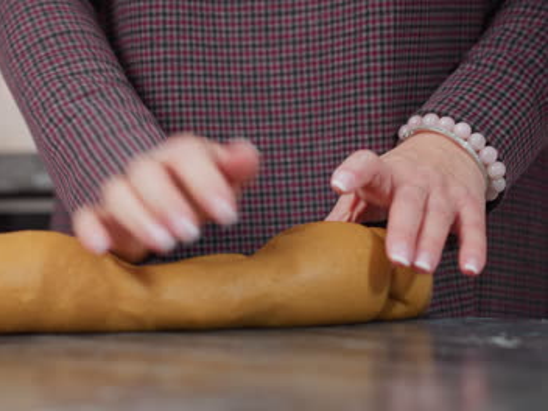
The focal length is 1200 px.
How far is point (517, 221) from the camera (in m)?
0.896
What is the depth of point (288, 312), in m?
0.666
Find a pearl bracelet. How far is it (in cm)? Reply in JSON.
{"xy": [464, 142], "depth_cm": 75.6}
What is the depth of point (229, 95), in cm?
86.9
